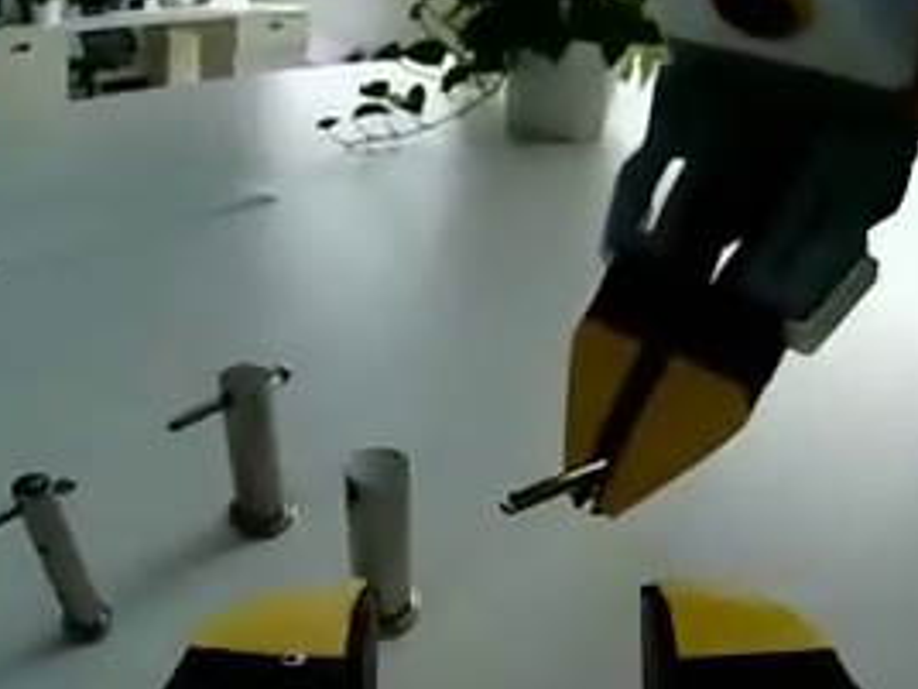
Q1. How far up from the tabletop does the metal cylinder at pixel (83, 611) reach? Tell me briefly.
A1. I'd say 6.3 cm.

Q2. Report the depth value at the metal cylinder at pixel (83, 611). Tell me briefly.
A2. It's about 18.7 cm away.

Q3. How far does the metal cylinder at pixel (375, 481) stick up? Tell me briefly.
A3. I'd say 6.5 cm.

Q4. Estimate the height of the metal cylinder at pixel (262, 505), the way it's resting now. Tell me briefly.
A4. It stands 6.6 cm high.

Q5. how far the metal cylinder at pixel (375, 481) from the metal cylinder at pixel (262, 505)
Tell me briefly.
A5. I get 8.0 cm.

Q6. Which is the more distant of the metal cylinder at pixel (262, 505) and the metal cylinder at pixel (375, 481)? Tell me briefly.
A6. I think the metal cylinder at pixel (262, 505).

